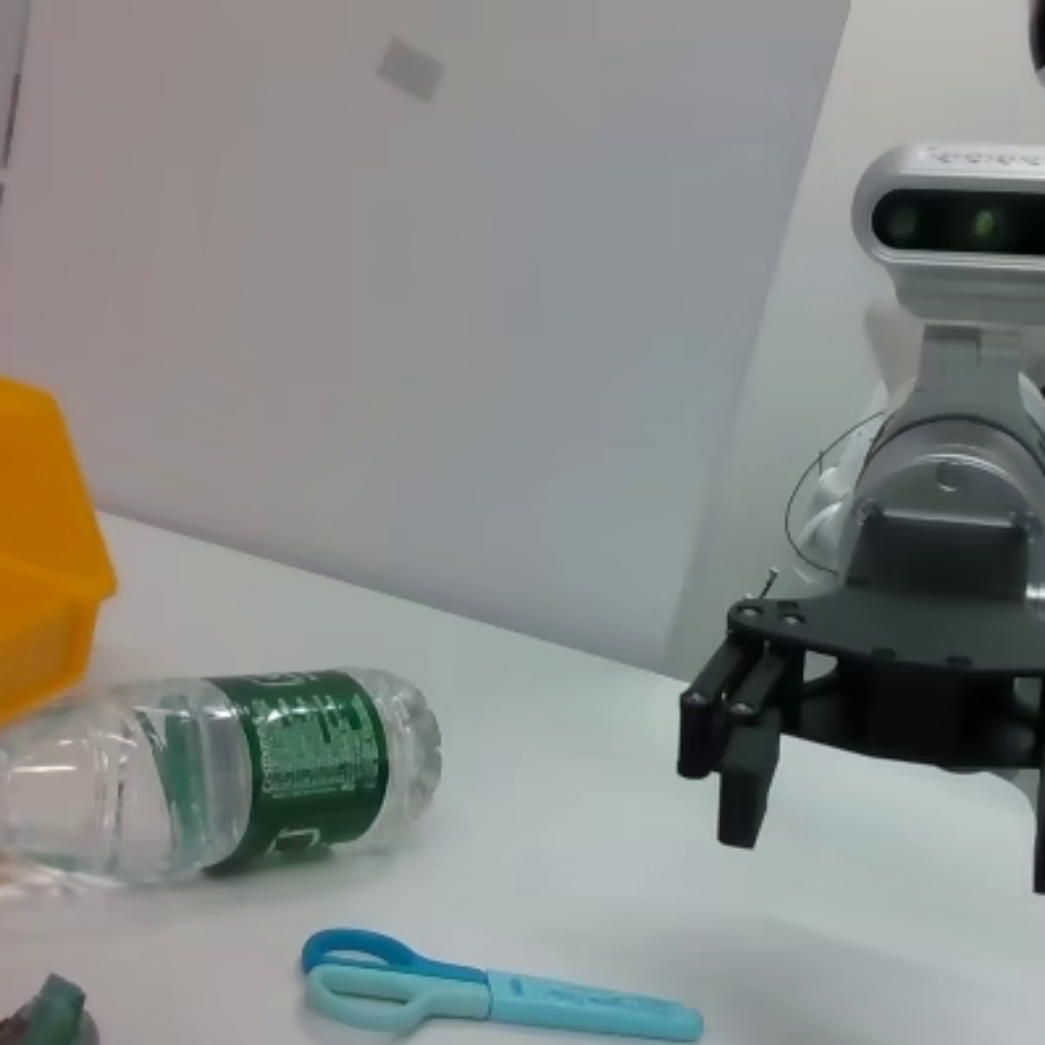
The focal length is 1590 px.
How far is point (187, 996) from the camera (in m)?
0.442
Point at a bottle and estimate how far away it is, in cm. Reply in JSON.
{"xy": [174, 775], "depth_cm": 47.9}
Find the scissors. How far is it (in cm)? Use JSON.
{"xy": [374, 983], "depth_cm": 46.3}
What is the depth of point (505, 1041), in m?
0.462
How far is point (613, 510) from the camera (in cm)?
84.4
